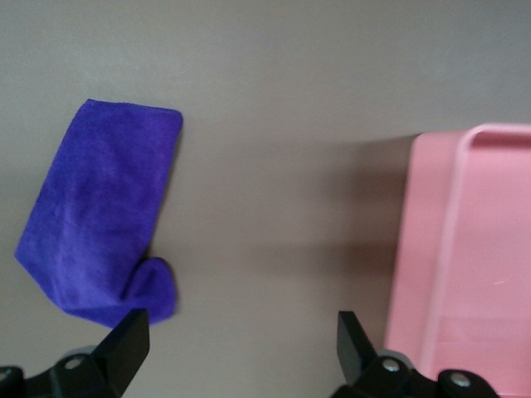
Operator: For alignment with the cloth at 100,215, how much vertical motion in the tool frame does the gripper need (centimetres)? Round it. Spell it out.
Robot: Up three centimetres
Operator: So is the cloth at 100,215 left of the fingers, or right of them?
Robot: Left
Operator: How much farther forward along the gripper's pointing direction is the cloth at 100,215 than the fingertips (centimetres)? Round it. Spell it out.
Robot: Sixteen centimetres
